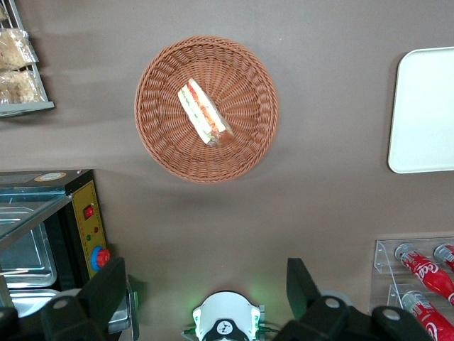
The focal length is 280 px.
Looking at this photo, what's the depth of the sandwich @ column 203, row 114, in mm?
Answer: Approximately 514 mm.
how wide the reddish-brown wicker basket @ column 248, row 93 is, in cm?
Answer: Approximately 29.1 cm.
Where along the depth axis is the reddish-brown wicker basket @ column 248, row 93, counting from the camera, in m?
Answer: The camera is 0.581 m from the reddish-brown wicker basket @ column 248, row 93.
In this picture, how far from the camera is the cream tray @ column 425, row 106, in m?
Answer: The depth is 0.595 m.
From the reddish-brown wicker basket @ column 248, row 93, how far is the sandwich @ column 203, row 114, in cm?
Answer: I get 12.6 cm.
